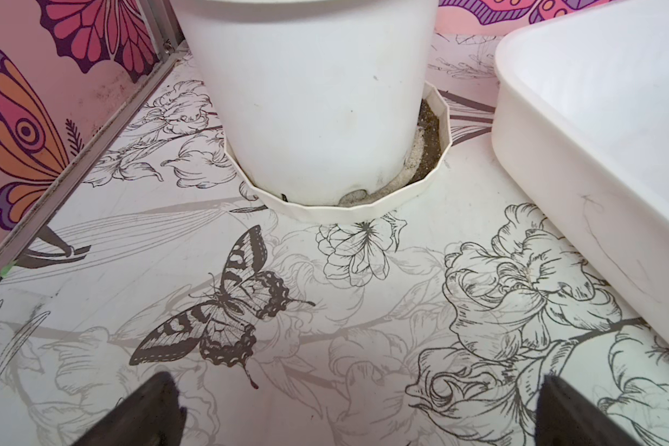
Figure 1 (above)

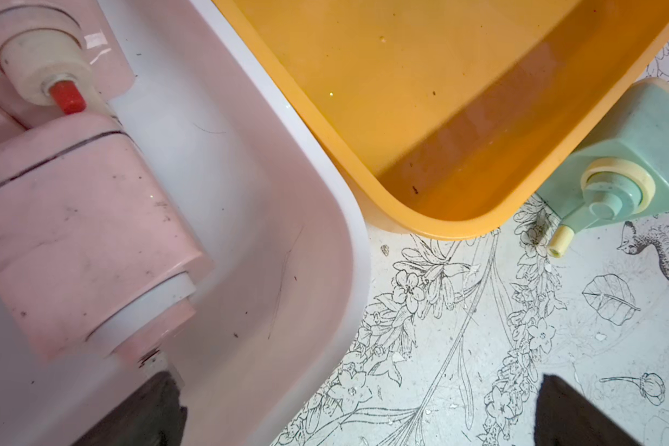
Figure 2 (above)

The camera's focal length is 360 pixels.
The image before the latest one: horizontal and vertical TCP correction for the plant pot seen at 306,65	left 2 cm; up 6 cm
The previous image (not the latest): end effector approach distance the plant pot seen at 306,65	10 cm
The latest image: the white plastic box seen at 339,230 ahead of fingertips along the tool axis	7 cm
